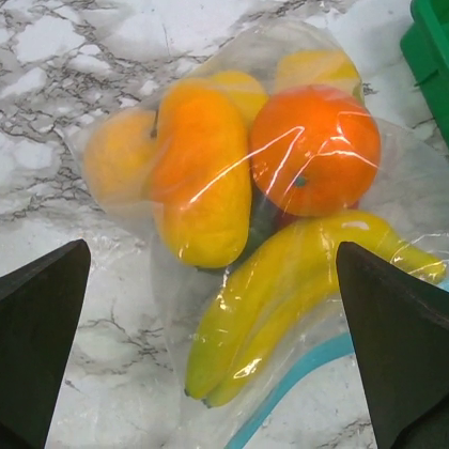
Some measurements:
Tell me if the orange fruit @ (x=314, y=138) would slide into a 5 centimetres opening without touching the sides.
Nope
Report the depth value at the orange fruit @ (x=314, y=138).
21 centimetres
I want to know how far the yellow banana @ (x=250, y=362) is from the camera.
24 centimetres
